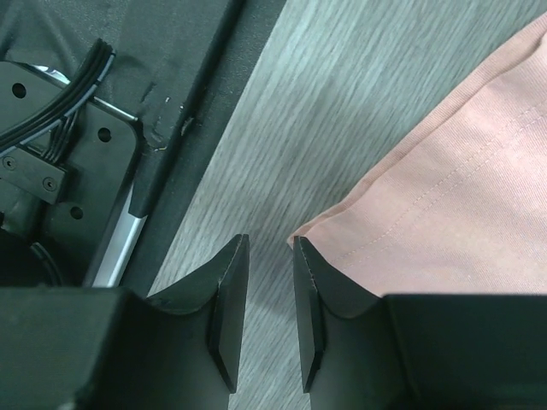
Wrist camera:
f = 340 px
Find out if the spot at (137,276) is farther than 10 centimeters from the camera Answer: Yes.
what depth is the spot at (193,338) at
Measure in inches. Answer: I'd estimate 2.1 inches.
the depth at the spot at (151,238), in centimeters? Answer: Roughly 17.4 centimeters.
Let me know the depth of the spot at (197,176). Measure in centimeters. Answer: The depth is 16.3 centimeters.
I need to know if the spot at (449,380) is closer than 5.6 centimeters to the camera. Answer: Yes.
